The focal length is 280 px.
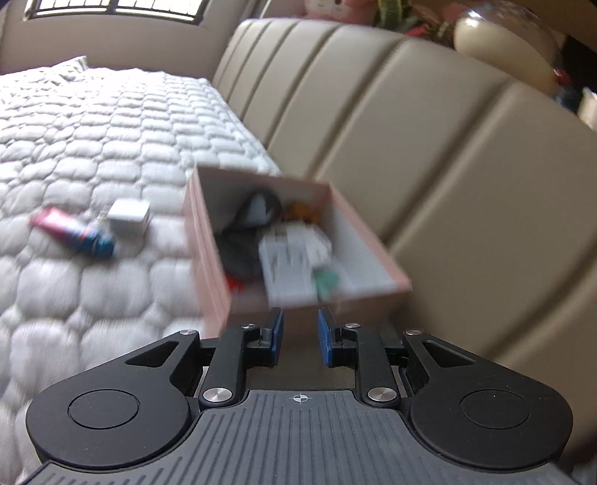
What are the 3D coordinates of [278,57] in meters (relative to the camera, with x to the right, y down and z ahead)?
(-0.051, -0.465, 0.576)

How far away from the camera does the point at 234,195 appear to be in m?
0.331

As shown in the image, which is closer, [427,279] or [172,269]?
[172,269]

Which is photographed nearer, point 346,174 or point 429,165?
point 429,165

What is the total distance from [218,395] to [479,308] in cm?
26.8

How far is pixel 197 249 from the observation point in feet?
0.754

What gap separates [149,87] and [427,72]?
803mm

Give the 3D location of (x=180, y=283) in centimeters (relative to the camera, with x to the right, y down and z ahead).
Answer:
(-11.1, 3.6, 24.4)

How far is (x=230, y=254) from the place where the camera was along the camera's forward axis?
288 millimetres

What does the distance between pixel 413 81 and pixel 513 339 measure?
333 mm

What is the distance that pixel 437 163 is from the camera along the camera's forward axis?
0.925 feet

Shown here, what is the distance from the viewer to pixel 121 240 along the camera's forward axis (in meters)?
0.248

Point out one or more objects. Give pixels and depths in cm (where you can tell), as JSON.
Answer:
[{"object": "lamp", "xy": [500, 40]}, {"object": "pink cardboard box", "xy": [209, 238], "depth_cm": 20.8}, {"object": "white cube charger", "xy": [128, 216], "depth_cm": 24.9}, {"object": "quilted mattress", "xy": [75, 157], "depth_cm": 30.9}]

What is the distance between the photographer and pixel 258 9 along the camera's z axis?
51.50 inches

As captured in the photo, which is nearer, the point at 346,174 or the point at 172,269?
the point at 172,269

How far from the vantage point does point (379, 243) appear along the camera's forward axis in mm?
315

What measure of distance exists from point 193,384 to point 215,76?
1.204 m

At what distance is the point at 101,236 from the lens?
8.65 inches
